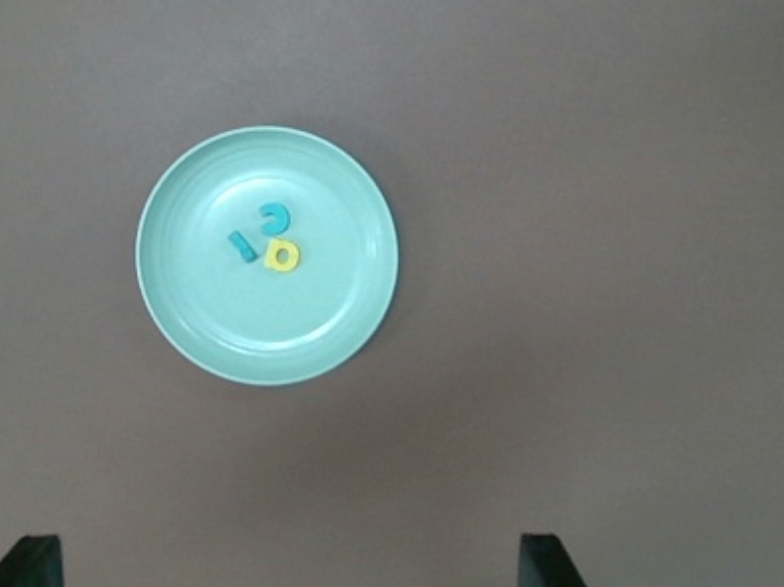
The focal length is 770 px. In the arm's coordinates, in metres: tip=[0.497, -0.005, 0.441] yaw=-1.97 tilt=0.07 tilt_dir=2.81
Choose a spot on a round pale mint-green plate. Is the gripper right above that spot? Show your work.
Round pale mint-green plate: pixel (249, 321)
Going straight down, the gripper lands at: (326, 249)
Gap right in the picture: about -0.060 m
Gap up in the picture: about -0.055 m
Picture right, in the arm's axes = (cos(yaw), sin(yaw)) = (cos(-1.97), sin(-1.97)) = (-0.389, -0.921)
Picture up, in the arm's axes = (-sin(yaw), cos(yaw)) = (0.921, -0.389)
Move = gap right * picture right + gap up * picture up = -0.060 * (-0.389, -0.921) + (-0.055) * (0.921, -0.389) = (-0.027, 0.077) m
Goal = tip + move = (0.497, -0.005) + (-0.027, 0.077) = (0.470, 0.072) m
Distance to move = sqrt((-0.027)^2 + 0.077^2) = 0.082 m
Lined up (within 0.02 m)? 0.082 >= 0.02, so no
